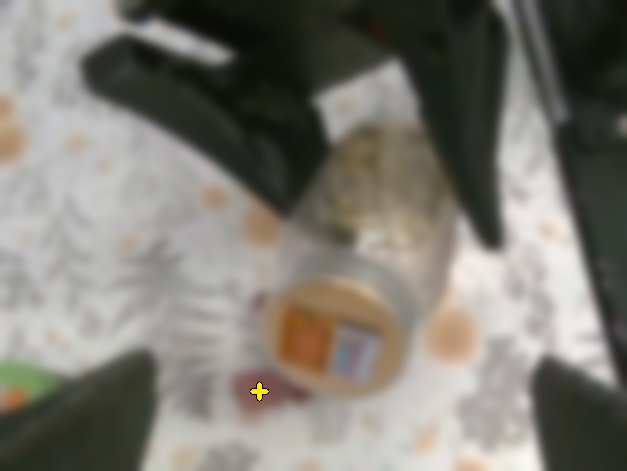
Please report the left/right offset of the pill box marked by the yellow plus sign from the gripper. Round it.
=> left: 6 cm
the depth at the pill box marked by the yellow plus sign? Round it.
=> 45 cm
